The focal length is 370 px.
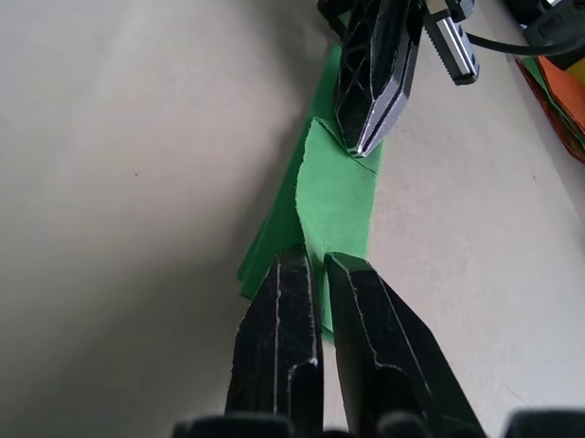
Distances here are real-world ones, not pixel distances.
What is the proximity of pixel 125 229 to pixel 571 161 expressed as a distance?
450 millimetres

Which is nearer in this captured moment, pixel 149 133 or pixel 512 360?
pixel 149 133

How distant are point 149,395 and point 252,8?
0.15 metres

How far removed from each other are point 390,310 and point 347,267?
17 mm

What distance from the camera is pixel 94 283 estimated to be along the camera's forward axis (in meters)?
0.08

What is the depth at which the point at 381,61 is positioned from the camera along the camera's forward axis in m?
0.14

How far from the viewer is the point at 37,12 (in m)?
0.10

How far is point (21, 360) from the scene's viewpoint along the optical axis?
7.0cm

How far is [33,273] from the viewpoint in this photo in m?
0.08

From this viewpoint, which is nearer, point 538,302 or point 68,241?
point 68,241

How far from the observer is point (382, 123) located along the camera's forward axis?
0.484ft

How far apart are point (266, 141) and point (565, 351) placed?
17.5cm

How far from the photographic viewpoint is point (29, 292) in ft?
0.25

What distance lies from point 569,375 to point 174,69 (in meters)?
0.21

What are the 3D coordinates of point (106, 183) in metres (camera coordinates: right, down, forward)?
(-0.047, -0.009, 0.093)

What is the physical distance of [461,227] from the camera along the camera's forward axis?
17.3 centimetres

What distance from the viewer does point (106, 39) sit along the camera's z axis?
0.11 metres

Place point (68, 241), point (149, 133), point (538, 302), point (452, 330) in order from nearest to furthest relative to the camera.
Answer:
point (68, 241)
point (149, 133)
point (452, 330)
point (538, 302)

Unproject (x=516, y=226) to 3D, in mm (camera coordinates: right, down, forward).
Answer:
(129, 4, 211)

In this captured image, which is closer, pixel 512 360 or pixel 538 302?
pixel 512 360

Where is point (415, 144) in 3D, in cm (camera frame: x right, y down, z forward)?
(6.2, -3.8, 18.5)

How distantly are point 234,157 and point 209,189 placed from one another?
0.052 feet

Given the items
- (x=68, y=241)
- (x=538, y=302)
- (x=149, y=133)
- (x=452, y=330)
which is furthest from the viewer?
(x=538, y=302)
